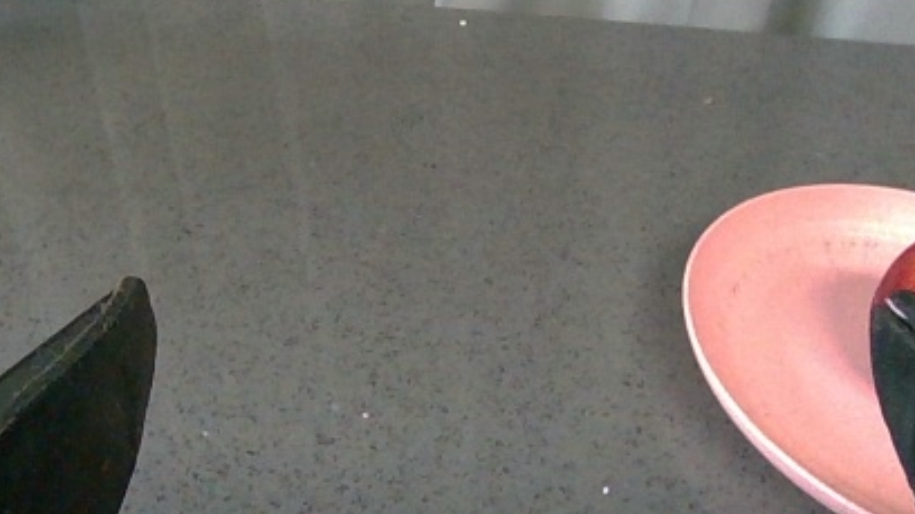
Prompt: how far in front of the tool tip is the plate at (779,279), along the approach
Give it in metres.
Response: 0.279 metres from the fingertips.

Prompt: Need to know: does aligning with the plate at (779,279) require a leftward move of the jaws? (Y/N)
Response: N

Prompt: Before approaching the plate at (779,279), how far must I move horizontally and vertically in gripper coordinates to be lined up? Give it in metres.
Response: You'd move 0.175 metres to the right and 0.225 metres down.

